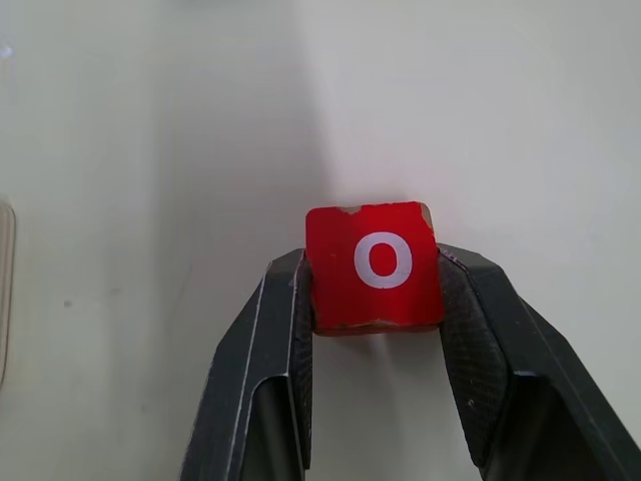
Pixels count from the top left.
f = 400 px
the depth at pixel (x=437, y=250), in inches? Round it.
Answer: 4 in.
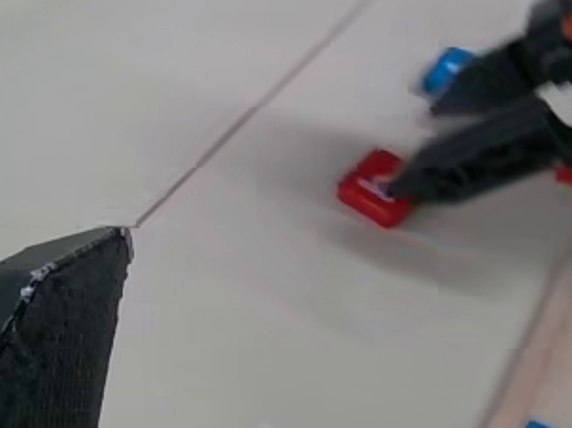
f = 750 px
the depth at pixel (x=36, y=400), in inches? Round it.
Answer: 3 in.
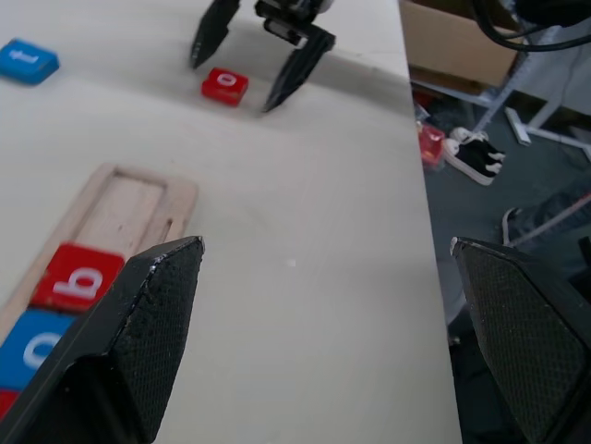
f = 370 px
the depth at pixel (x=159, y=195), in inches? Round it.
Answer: 8 in.
